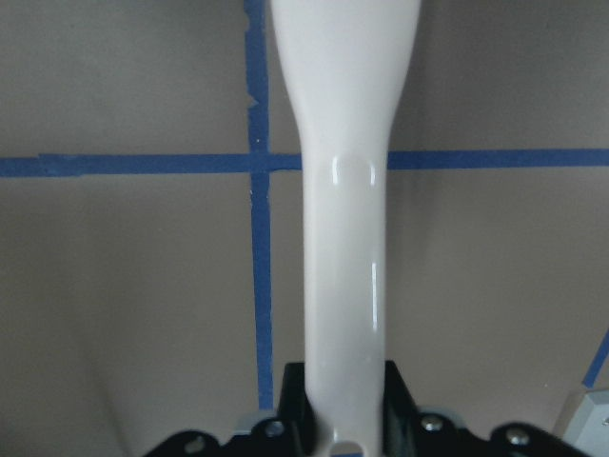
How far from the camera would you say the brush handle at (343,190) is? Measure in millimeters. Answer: It's roughly 118 millimeters from the lens.
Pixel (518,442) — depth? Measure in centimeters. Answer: The camera is 10.2 centimeters from pixel (518,442).
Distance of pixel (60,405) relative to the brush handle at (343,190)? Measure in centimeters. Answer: Just about 26.8 centimeters.
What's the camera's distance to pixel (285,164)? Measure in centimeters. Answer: It's roughly 22.0 centimeters from the lens.
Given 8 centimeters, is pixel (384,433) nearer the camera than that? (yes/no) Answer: no
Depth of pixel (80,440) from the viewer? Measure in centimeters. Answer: Roughly 30.2 centimeters.
